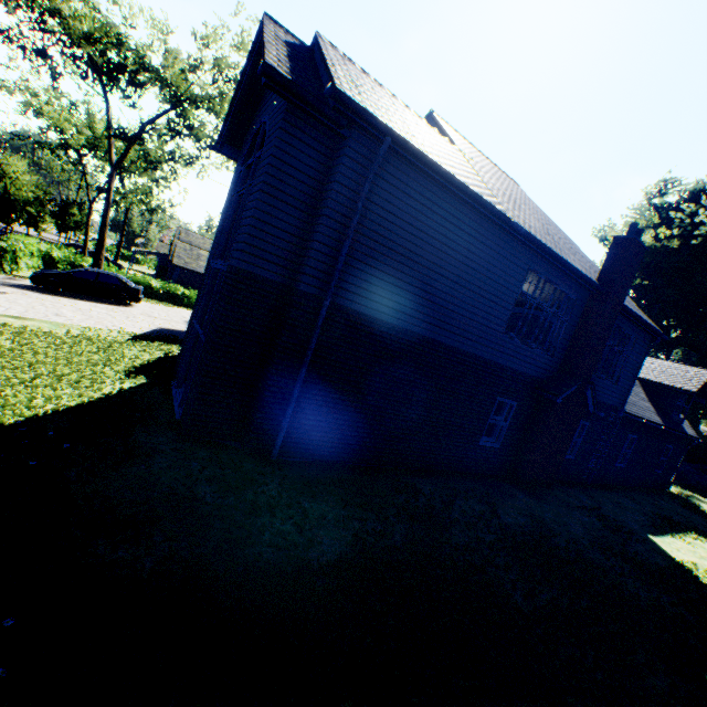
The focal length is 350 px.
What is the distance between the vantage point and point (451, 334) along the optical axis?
916cm

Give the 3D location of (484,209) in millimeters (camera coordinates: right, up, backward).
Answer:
(3044, 3352, -8219)

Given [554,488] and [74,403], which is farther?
[554,488]

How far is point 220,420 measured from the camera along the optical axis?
7.38 metres

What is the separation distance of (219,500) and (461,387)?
6.85 m

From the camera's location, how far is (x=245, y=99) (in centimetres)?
900

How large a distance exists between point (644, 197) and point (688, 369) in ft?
129

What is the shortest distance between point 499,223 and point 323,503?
7.64 m

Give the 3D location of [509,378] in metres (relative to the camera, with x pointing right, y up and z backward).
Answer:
(4.78, -0.76, -10.82)

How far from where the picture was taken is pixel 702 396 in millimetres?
19391

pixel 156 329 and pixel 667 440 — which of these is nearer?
pixel 156 329

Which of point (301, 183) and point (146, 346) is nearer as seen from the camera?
point (301, 183)

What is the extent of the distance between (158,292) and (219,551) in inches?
1258

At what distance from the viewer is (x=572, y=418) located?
12086 mm

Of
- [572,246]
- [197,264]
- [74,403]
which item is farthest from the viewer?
[197,264]

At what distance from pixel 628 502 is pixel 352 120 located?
57.1ft

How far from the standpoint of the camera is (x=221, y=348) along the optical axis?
7012mm

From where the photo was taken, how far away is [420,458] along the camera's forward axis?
9.83 m

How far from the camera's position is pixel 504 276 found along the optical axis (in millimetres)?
9555

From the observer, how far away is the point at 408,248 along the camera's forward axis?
309 inches

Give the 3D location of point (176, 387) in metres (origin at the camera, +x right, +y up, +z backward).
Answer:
(-4.67, -0.89, -9.32)

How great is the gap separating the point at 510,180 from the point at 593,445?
11.7 m

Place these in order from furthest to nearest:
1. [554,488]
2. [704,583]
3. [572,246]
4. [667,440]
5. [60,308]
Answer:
[667,440] > [60,308] > [572,246] > [554,488] > [704,583]
